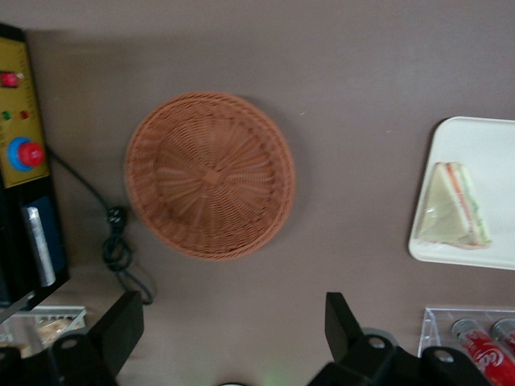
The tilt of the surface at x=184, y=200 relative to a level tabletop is 1 degree.
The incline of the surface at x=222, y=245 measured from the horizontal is 54 degrees.
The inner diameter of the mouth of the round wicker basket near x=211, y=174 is 27.4 cm.
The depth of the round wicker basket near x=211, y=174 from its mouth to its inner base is 4.6 cm.
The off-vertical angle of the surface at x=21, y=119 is 1 degree.
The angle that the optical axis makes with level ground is 73 degrees.
